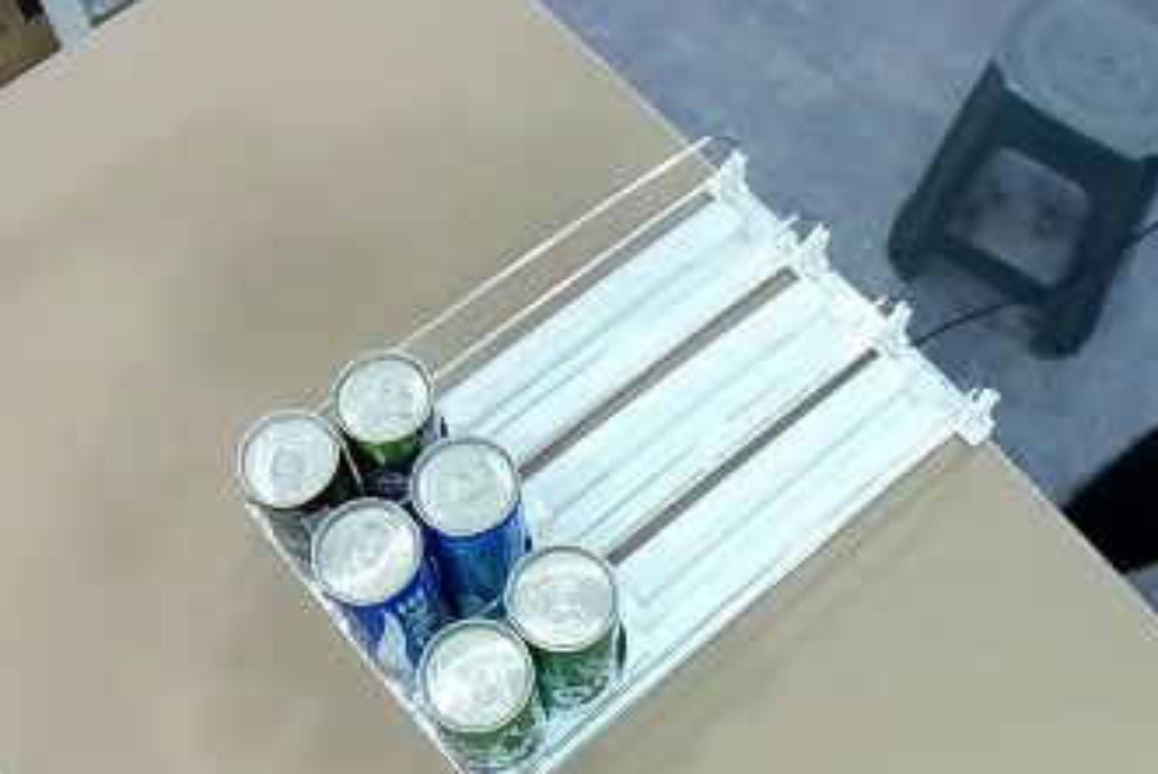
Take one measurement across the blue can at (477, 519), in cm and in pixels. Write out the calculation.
Actual size ~ 4.2 cm
Endpoints: (427, 540), (518, 504)
Apparent size = sqrt((518 - 427)**2 + (540 - 504)**2) = 98 px
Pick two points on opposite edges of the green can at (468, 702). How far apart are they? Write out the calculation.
Actual size ~ 4.8 cm
Endpoints: (428, 713), (533, 686)
Apparent size = sqrt((533 - 428)**2 + (713 - 686)**2) = 108 px
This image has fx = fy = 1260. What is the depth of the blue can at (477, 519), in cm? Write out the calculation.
Distance from the camera = focal length * actual size / apparent size = 1260 * 4.2 / 98 = 54.0 cm
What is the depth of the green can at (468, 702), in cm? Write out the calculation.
Distance from the camera = focal length * actual size / apparent size = 1260 * 4.8 / 108 = 56.0 cm
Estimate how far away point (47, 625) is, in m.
0.662
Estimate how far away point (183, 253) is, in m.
0.754
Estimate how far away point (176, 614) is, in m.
0.675
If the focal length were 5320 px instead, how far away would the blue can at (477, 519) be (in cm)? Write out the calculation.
Distance from the camera = focal length * actual size / apparent size = 5320 * 4.2 / 98 = 228.0 cm
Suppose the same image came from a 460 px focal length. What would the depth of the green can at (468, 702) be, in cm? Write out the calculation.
Distance from the camera = focal length * actual size / apparent size = 460 * 4.8 / 108 = 20.4 cm
